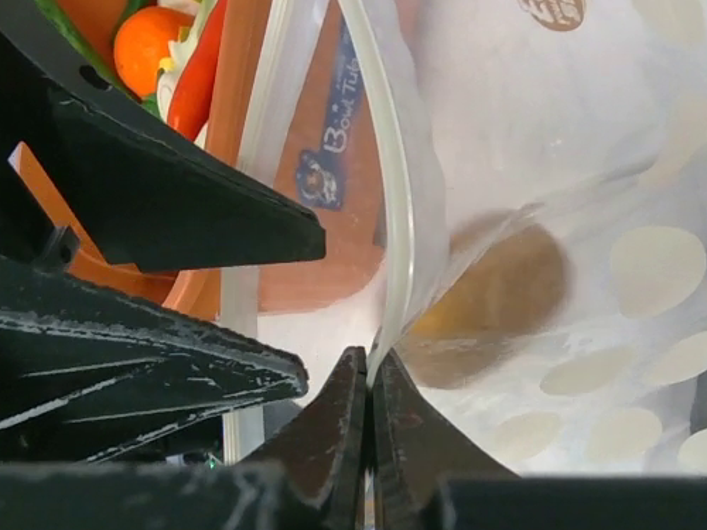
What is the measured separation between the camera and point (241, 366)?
0.142 meters

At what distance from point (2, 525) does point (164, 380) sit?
0.388ft

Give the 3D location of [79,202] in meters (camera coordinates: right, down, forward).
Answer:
(-0.081, -0.019, 0.180)

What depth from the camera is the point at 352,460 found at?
77 millimetres

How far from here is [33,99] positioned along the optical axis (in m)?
0.158

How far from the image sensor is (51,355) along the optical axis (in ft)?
0.444

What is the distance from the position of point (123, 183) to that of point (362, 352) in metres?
0.090

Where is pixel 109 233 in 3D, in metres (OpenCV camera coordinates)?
(-0.076, -0.010, 0.188)

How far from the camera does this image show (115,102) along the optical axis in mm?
166

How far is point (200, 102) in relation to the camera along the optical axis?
29.5 cm

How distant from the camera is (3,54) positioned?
0.150m

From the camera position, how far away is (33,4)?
0.161 m

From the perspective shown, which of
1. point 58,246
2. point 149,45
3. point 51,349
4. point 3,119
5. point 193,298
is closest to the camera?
point 51,349

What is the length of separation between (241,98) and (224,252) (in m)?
0.131

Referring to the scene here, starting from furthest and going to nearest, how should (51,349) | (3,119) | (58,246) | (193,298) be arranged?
(193,298), (58,246), (3,119), (51,349)

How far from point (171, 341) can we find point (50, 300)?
2.6 centimetres

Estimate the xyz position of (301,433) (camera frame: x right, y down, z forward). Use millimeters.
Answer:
(-8, 25, 88)

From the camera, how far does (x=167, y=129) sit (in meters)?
0.172

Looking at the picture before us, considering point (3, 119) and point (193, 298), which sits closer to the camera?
point (3, 119)

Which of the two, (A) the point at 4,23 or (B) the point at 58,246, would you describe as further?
(B) the point at 58,246

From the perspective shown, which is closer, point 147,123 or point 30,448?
point 30,448

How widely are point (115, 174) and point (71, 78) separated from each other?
0.027m

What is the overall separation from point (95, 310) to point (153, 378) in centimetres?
2.4
